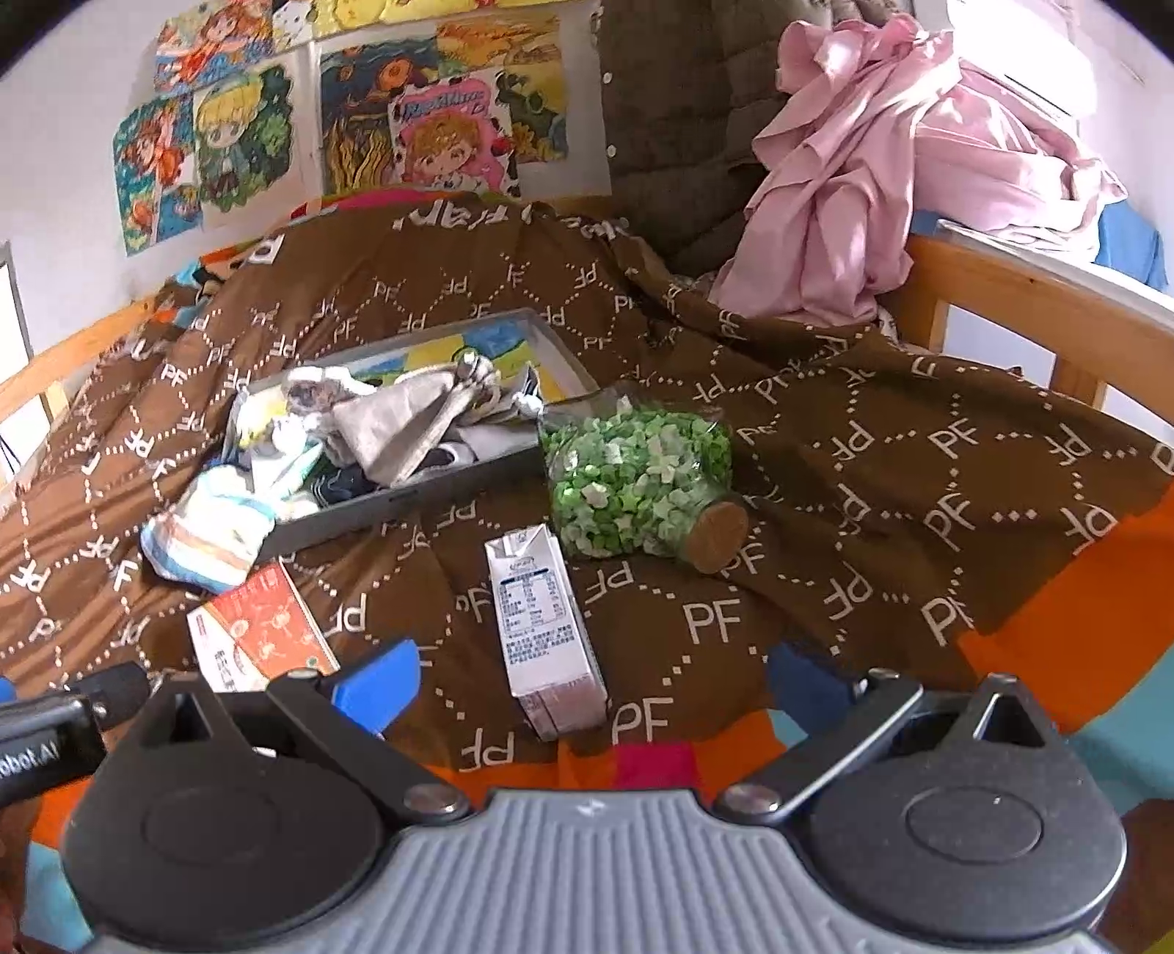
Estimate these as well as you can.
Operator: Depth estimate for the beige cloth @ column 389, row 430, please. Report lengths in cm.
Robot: 42.0 centimetres
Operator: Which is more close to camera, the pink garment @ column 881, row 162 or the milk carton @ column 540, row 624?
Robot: the milk carton
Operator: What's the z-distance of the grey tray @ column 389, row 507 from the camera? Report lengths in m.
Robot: 0.391 metres
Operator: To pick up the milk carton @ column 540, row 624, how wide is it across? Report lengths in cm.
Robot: 4.2 centimetres
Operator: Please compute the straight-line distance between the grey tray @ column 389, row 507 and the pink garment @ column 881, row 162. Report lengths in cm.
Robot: 52.5 centimetres
